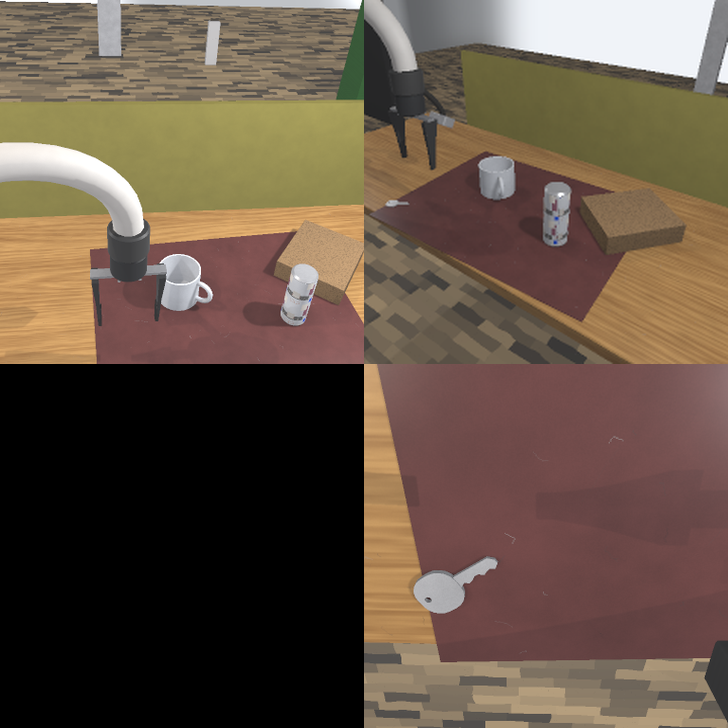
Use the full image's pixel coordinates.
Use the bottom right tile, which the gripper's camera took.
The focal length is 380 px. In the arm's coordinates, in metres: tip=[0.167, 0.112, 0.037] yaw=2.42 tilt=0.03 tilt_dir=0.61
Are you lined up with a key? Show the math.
Key: at (448, 585)
Going straight down, the gripper lands at: (526, 497)
Error right in the picture ~ -0.044 m
Error up in the picture ~ -0.052 m
Picture right, in the arm's axes = (cos(yaw), sin(yaw)) = (cos(2.42), sin(2.42)) = (-0.751, 0.661)
Picture up, in the arm's axes = (-sin(yaw), cos(yaw)) = (-0.661, -0.751)
Move = error right * picture right + error up * picture up = -0.044 * (-0.751, 0.661) + (-0.052) * (-0.661, -0.751) = (0.067, 0.010) m
New position = tip + move = (0.167, 0.112) + (0.067, 0.010) = (0.234, 0.122) m
Length of the move = sqrt(0.067**2 + 0.010**2) = 0.068 m
Lined up (within 0.02 m)? 0.068 >= 0.02, so no
